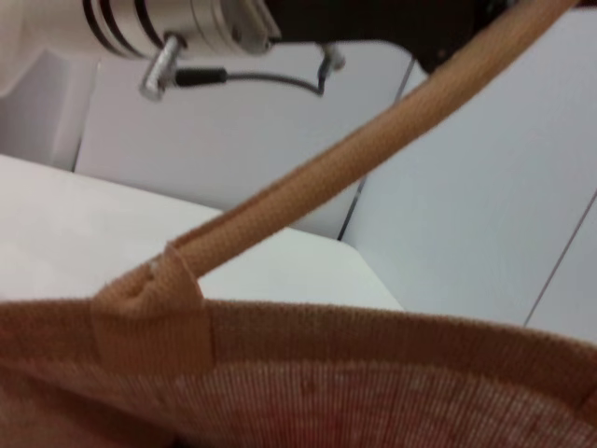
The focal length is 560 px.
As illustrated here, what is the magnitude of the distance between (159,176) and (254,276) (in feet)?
0.78

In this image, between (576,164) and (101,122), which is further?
(101,122)

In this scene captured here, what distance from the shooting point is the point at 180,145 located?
768 millimetres

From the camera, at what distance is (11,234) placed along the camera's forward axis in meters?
0.53

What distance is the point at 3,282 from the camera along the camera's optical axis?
453 mm

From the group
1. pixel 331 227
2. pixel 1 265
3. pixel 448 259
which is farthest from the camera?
pixel 331 227

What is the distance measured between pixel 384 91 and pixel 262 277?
332 millimetres

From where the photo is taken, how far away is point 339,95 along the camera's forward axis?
0.79m

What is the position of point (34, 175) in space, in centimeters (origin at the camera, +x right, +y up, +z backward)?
(-32.1, 5.9, -67.9)

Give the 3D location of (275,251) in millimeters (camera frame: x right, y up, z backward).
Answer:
(-38, -34, -734)

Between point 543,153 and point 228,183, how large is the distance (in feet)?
1.42

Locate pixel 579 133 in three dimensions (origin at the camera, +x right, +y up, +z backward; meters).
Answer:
(0.238, 0.080, -0.494)

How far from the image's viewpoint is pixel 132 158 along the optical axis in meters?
0.76

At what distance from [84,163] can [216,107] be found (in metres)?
0.19

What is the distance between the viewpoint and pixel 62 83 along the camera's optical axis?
2.328 ft

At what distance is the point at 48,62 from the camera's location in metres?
0.70

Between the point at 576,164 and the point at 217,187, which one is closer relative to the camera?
the point at 576,164

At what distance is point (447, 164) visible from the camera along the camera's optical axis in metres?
0.67

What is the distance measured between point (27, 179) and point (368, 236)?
0.45 metres

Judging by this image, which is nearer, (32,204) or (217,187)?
(32,204)

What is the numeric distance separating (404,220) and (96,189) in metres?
0.39

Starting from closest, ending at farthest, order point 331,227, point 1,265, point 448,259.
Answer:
point 1,265 → point 448,259 → point 331,227

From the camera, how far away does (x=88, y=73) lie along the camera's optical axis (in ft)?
2.30
